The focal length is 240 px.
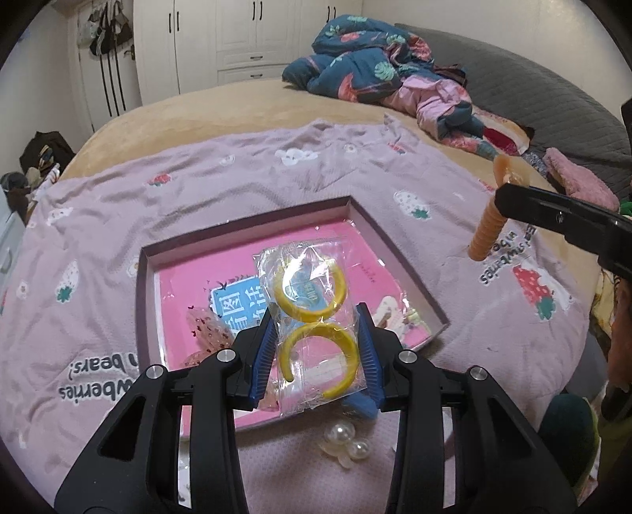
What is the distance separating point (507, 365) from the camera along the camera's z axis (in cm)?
20.6

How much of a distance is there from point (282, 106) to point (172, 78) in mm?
1790

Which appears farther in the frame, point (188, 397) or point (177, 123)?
point (177, 123)

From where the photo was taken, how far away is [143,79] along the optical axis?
1.391m

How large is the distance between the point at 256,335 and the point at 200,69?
101.48 inches

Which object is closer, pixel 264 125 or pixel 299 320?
pixel 299 320

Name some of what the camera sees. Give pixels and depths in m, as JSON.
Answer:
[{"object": "shallow box lid", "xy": [397, 256], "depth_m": 0.290}, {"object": "pink strawberry-print blanket", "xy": [221, 178], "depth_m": 0.398}]

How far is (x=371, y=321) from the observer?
0.337ft

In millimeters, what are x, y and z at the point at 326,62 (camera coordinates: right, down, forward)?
(51, -936, 936)

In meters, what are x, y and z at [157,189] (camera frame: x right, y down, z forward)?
(-0.286, -0.113, 0.363)

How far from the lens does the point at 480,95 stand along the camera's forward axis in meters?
1.037

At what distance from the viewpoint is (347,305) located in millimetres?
117

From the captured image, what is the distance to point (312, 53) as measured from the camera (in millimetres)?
1968

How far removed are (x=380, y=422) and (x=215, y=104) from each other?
1.160 metres

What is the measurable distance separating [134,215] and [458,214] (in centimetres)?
56.3

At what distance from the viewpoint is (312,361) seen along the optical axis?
10.4 centimetres

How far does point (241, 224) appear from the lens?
30.2 centimetres
